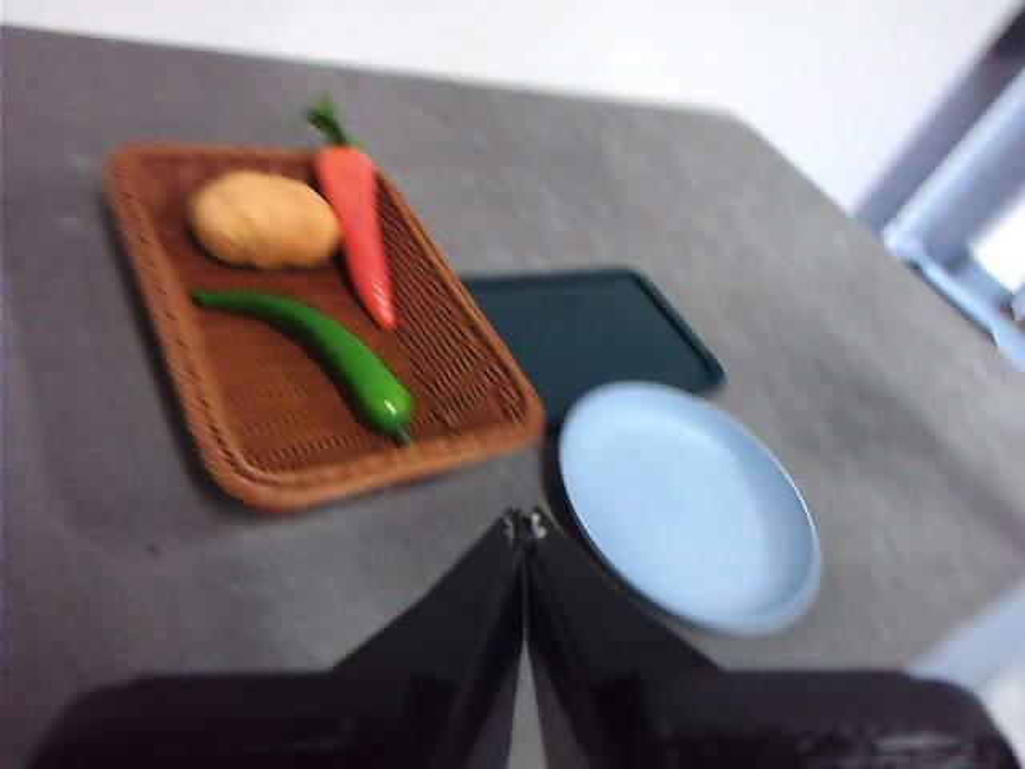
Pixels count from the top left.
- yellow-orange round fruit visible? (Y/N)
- Y.
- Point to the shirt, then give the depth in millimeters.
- No shirt in view.
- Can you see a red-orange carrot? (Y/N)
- Y.
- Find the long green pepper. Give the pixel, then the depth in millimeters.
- [321, 342], 451 mm
